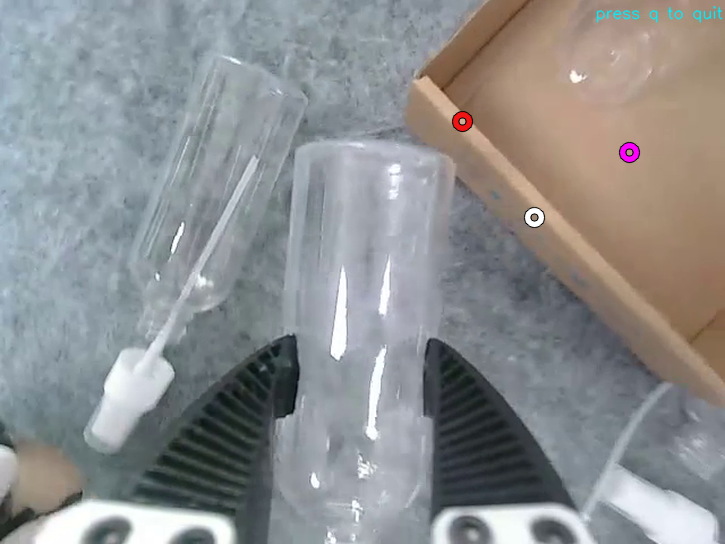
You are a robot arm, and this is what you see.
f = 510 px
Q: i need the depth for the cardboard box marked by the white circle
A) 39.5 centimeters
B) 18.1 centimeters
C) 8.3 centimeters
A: B)
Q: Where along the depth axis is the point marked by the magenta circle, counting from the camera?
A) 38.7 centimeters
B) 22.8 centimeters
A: B)
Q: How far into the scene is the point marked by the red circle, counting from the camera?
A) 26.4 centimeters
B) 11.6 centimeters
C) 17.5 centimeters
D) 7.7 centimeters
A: C)
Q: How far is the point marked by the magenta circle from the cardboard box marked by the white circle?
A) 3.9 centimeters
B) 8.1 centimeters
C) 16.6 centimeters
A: B)
